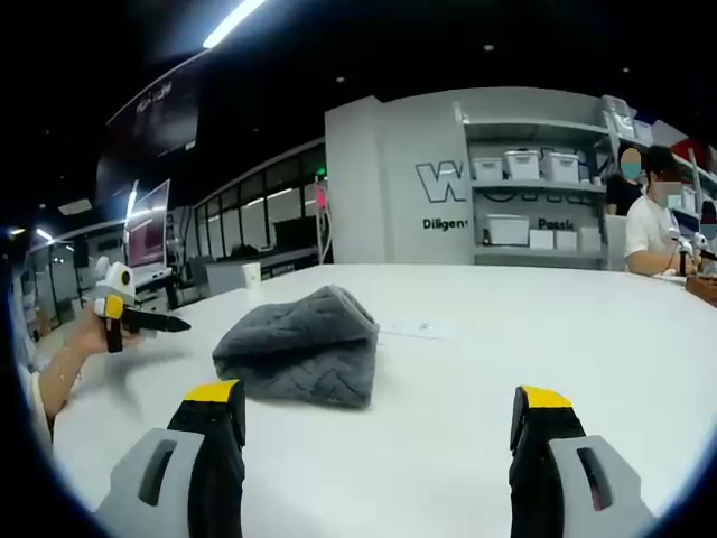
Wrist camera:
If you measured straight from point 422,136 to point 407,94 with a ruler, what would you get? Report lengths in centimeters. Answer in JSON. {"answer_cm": 64.5}
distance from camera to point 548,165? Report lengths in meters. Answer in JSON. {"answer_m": 1.394}
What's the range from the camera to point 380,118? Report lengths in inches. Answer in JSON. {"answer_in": 94.7}
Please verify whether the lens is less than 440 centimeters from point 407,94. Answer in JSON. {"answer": true}
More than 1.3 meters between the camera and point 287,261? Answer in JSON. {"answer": true}
